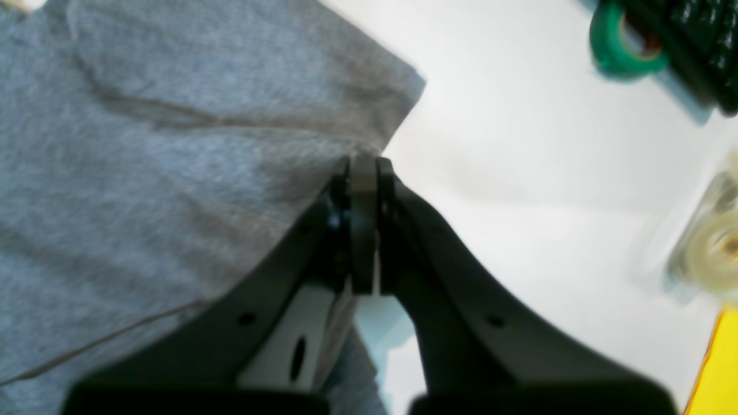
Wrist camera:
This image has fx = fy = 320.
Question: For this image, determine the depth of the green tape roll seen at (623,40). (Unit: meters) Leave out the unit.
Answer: 0.197

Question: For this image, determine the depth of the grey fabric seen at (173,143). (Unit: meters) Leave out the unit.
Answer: 0.176

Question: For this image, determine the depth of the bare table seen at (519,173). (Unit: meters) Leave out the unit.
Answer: 0.204

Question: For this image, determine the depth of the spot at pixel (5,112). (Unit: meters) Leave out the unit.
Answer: 0.170

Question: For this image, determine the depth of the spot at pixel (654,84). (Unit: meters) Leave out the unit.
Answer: 0.211

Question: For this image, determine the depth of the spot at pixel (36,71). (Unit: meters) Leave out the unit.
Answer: 0.169

